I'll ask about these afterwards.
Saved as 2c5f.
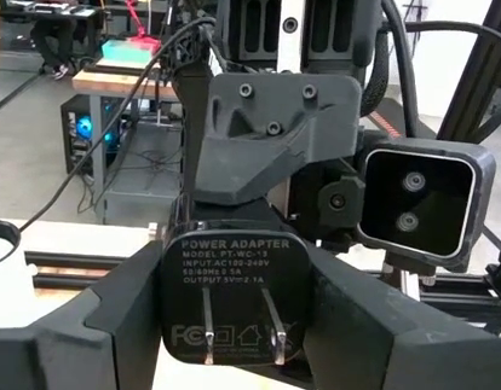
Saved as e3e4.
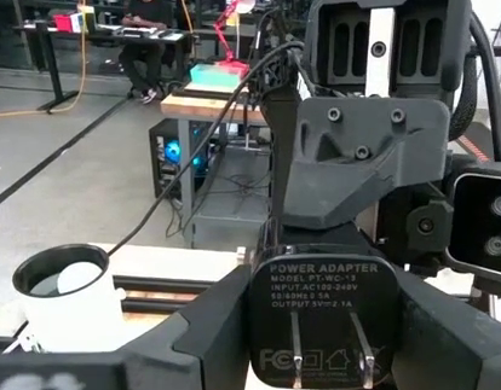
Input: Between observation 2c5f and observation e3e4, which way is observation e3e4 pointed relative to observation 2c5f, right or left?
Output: left
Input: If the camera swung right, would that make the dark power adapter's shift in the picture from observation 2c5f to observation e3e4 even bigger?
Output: no
